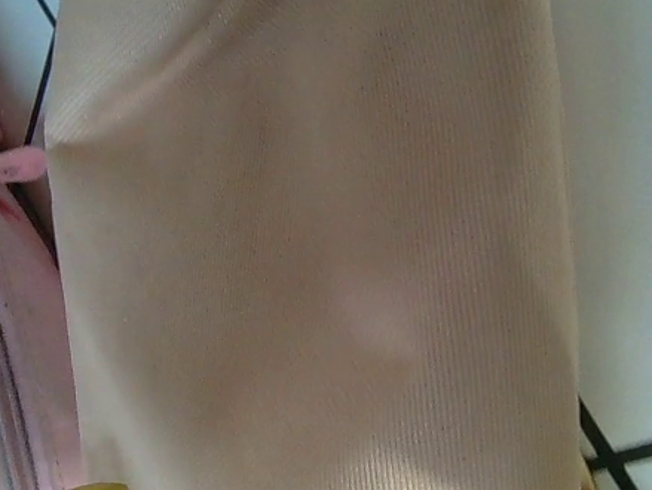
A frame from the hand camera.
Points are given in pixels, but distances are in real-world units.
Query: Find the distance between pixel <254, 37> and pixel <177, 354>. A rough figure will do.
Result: 0.06 m
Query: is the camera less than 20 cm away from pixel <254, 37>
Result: Yes
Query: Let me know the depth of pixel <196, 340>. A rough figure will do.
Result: 0.12 m
